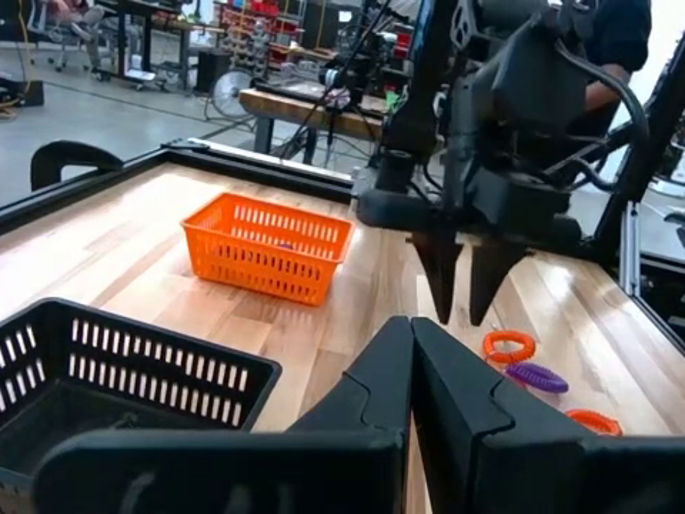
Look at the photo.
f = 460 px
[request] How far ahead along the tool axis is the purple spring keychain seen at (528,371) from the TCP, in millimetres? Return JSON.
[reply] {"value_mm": 250}
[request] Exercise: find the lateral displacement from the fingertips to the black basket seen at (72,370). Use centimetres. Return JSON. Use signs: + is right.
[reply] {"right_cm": -20.4}
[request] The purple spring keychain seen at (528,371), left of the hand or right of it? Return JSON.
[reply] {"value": "right"}
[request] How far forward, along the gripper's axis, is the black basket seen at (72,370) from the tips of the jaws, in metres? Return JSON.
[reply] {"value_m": 0.154}
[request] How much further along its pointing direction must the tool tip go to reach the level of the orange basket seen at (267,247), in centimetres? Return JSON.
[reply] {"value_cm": 30.0}
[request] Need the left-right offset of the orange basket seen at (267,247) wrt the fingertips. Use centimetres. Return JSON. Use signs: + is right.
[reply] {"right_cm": -10.8}
